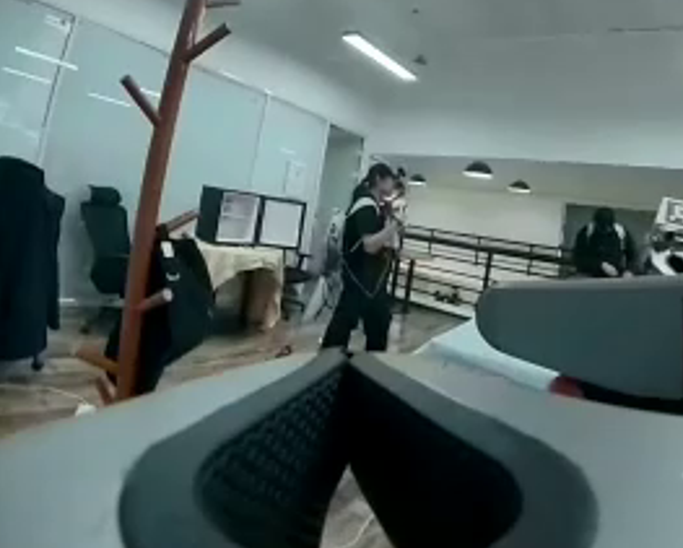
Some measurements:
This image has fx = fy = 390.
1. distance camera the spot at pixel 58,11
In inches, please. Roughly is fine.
86 inches
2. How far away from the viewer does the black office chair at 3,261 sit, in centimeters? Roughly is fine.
162 centimeters
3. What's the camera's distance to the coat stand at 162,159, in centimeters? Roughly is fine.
53 centimeters
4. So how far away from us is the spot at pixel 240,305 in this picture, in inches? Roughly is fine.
156 inches
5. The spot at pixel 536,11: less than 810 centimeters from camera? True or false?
true
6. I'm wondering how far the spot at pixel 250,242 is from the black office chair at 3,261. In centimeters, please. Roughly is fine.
210 centimeters
